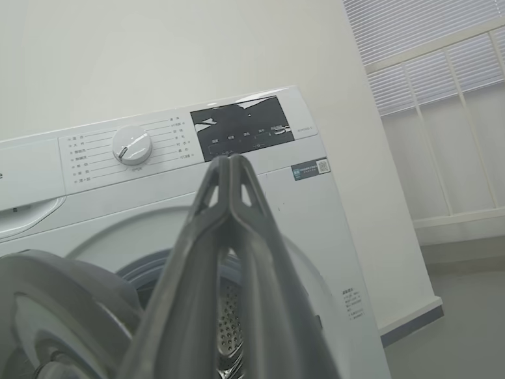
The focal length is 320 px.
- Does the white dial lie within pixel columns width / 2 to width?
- No
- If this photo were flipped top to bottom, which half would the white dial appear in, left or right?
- Left
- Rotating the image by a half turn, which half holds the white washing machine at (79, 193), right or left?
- Right
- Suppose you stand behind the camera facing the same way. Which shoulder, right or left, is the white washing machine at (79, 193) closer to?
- Left
